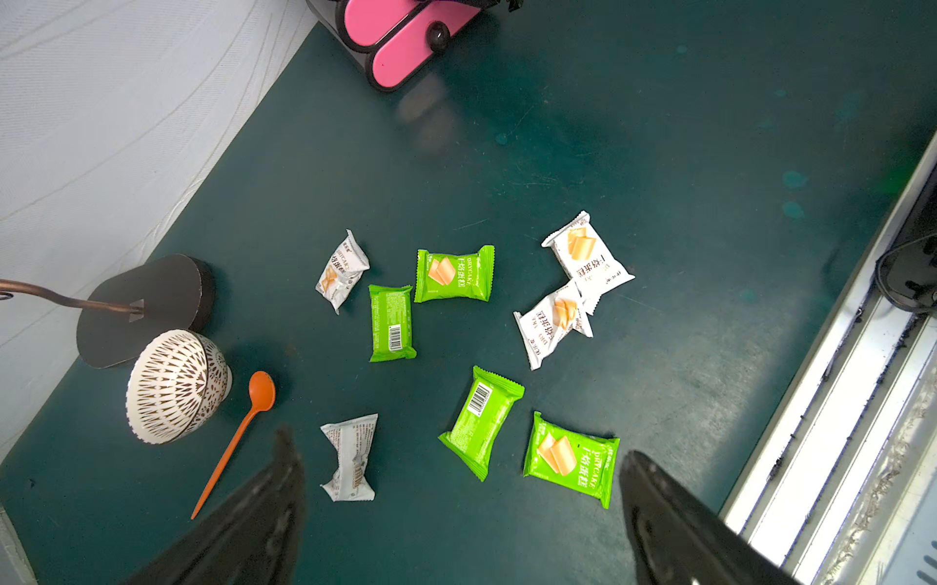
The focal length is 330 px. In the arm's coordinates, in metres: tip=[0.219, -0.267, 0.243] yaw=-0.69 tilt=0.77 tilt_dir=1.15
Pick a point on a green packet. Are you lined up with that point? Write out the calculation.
Green packet: pixel (492, 395)
Where the gripper would land if lowered vertically: (525, 406)
Gap right in the picture ≈ -0.029 m
Gap up in the picture ≈ 0.010 m
Picture right, in the arm's axes = (cos(yaw), sin(yaw)) = (cos(-0.69), sin(-0.69)) = (0.771, -0.637)
Picture up, in the arm's axes = (-sin(yaw), cos(yaw)) = (0.637, 0.771)
Move = gap right * picture right + gap up * picture up = -0.029 * (0.771, -0.637) + 0.010 * (0.637, 0.771) = (-0.016, 0.026) m
Goal = tip + move = (0.219, -0.267) + (-0.016, 0.026) = (0.203, -0.241) m
Distance to move = sqrt((-0.016)^2 + 0.026^2) = 0.031 m
Lined up (within 0.02 m)? 0.031 >= 0.02, so no
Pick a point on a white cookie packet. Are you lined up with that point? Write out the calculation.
White cookie packet: pixel (544, 325)
Where the gripper would land if lowered vertically: (525, 406)
Gap right in the picture ≈ 0.022 m
Gap up in the picture ≈ 0.069 m
Picture right, in the arm's axes = (cos(yaw), sin(yaw)) = (cos(-0.69), sin(-0.69)) = (0.771, -0.637)
Picture up, in the arm's axes = (-sin(yaw), cos(yaw)) = (0.637, 0.771)
Move = gap right * picture right + gap up * picture up = 0.022 * (0.771, -0.637) + 0.069 * (0.637, 0.771) = (0.061, 0.039) m
Goal = tip + move = (0.219, -0.267) + (0.061, 0.039) = (0.280, -0.228) m
Distance to move = sqrt(0.061^2 + 0.039^2) = 0.072 m
Lined up (within 0.02 m)? 0.072 >= 0.02, so no
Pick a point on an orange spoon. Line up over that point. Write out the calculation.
Orange spoon: pixel (261, 388)
Where the gripper would land if lowered vertically: (525, 406)
Gap right in the picture ≈ -0.291 m
Gap up in the picture ≈ 0.014 m
Picture right, in the arm's axes = (cos(yaw), sin(yaw)) = (cos(-0.69), sin(-0.69)) = (0.771, -0.637)
Picture up, in the arm's axes = (-sin(yaw), cos(yaw)) = (0.637, 0.771)
Move = gap right * picture right + gap up * picture up = -0.291 * (0.771, -0.637) + 0.014 * (0.637, 0.771) = (-0.215, 0.196) m
Goal = tip + move = (0.219, -0.267) + (-0.215, 0.196) = (0.004, -0.071) m
Distance to move = sqrt((-0.215)^2 + 0.196^2) = 0.291 m
Lined up to begin with (within 0.02 m)? 0.291 >= 0.02, so no
